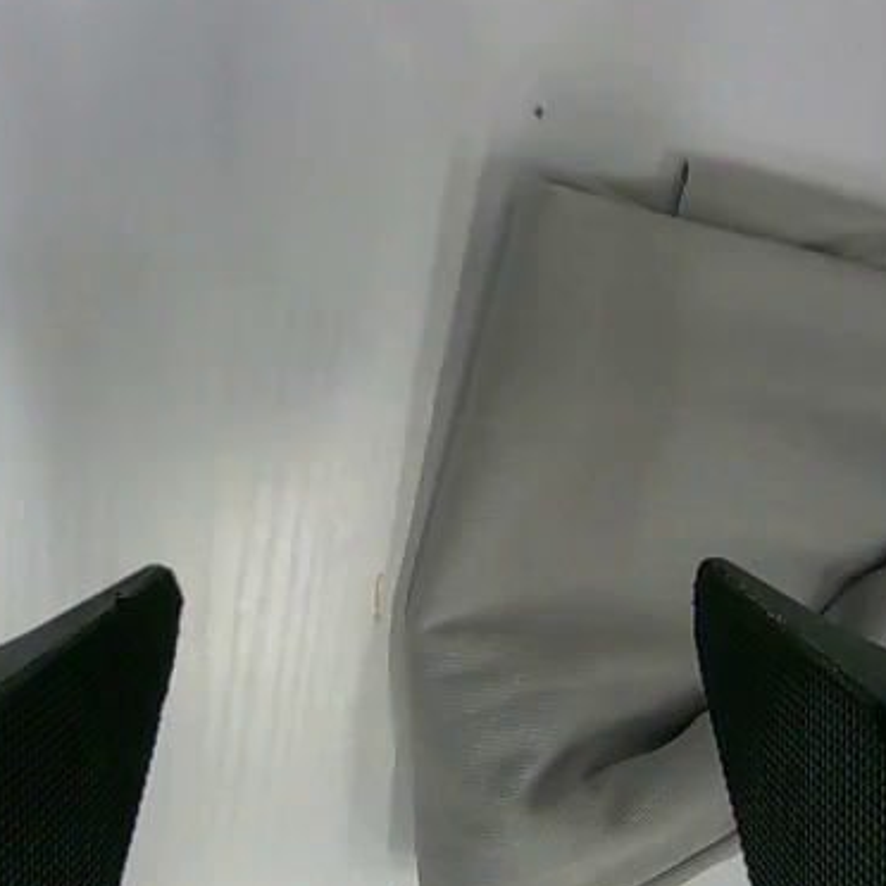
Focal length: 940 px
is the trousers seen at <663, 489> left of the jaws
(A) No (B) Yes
A
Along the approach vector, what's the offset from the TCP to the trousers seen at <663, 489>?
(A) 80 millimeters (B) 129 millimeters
A
